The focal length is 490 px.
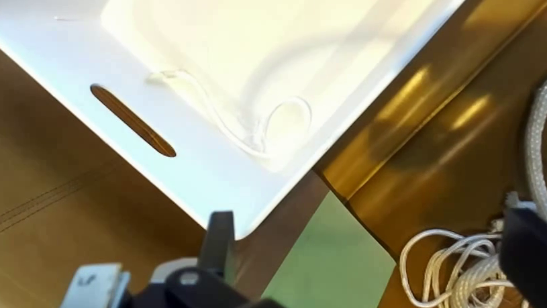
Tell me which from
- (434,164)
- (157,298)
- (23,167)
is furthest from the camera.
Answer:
(434,164)

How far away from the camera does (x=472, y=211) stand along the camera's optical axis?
51.3cm

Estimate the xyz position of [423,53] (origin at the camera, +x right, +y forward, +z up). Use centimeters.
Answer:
(14.5, 47.8, 9.7)

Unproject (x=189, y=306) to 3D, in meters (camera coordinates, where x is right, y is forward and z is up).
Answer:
(-0.018, 0.103, -0.032)

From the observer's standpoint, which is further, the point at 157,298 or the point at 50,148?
the point at 50,148

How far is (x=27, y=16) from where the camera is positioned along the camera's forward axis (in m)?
0.45

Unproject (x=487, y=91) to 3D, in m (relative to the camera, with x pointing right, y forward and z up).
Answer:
(0.208, 0.479, 0.061)

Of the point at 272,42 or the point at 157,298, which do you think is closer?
the point at 157,298

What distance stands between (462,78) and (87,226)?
375 millimetres

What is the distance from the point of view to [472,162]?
0.50 meters

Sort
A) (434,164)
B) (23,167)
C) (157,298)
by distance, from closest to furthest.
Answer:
(157,298) < (23,167) < (434,164)

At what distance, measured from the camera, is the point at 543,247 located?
13.3 centimetres

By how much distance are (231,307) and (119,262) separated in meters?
0.35

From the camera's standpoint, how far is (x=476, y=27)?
0.46 m

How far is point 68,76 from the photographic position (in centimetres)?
43.9

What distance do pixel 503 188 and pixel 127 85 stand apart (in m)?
0.40

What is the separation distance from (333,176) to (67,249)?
0.889ft

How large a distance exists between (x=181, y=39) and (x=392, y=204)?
288 mm

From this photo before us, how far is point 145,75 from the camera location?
0.53 meters

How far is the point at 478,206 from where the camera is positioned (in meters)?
0.51

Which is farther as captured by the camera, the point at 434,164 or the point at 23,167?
the point at 434,164

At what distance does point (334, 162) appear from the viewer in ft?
1.72

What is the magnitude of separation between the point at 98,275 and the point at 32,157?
38.5cm
